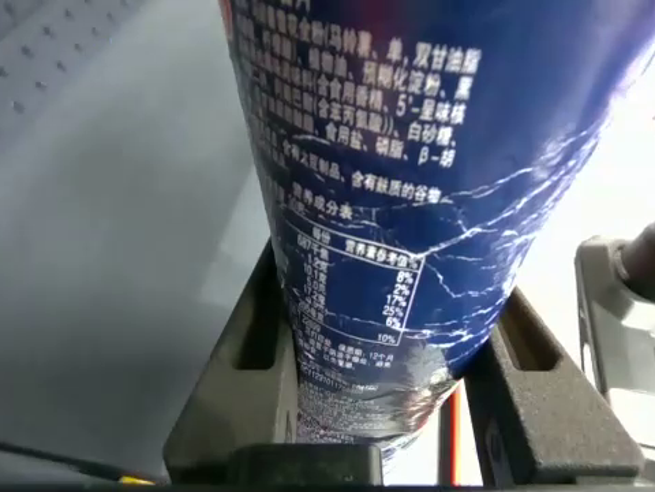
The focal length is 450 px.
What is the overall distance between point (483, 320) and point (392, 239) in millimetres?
29

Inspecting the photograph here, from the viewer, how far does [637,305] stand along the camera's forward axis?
1.644 ft

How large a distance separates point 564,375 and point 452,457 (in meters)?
0.15

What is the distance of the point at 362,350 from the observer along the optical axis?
8.2 centimetres

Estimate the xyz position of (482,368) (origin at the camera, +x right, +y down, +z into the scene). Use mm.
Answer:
(32, 25, 90)

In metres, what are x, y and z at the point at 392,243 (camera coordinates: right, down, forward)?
(0.009, 0.000, 0.062)

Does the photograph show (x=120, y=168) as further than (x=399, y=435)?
Yes

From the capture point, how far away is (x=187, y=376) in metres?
0.22

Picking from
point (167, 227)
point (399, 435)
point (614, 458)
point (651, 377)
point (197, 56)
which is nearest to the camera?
point (614, 458)

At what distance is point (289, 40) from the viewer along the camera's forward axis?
48 mm

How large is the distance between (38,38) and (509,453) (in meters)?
0.37

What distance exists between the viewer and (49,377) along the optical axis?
0.21 metres

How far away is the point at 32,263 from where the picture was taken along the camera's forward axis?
0.790 feet

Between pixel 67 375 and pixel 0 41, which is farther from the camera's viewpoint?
pixel 0 41

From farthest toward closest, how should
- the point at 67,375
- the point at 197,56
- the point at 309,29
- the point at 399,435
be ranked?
the point at 197,56
the point at 67,375
the point at 399,435
the point at 309,29

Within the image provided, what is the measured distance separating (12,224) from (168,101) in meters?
0.14

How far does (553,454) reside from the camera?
0.07m

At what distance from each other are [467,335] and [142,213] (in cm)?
23.8

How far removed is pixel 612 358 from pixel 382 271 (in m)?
0.51

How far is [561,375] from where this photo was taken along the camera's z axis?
81mm

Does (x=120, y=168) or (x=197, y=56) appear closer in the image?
(x=120, y=168)

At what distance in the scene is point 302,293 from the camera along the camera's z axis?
0.08 meters

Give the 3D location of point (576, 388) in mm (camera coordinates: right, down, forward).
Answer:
(44, 25, 78)
